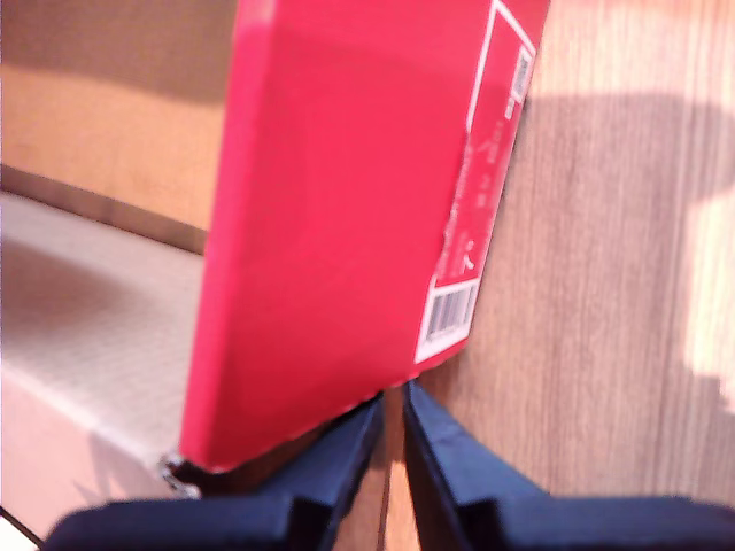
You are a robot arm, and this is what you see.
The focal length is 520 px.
**Question:** Please report how much more distance separates the camera from pixel (x=671, y=367) than from pixel (x=445, y=79).
**Answer:** 0.034 meters

**Question:** Which one is more in the foreground, pixel (x=534, y=395) or pixel (x=417, y=515)?
**Answer:** Pixel (x=417, y=515)

**Question:** Tell me the distance between the camera and pixel (x=453, y=396).
**Answer:** 0.160 meters

**Question:** how far between pixel (x=295, y=285) and pixel (x=453, y=396)
**Answer:** 0.096 meters

**Question:** Which is further off, pixel (x=518, y=456) or pixel (x=295, y=285)?
**Answer:** Pixel (x=518, y=456)

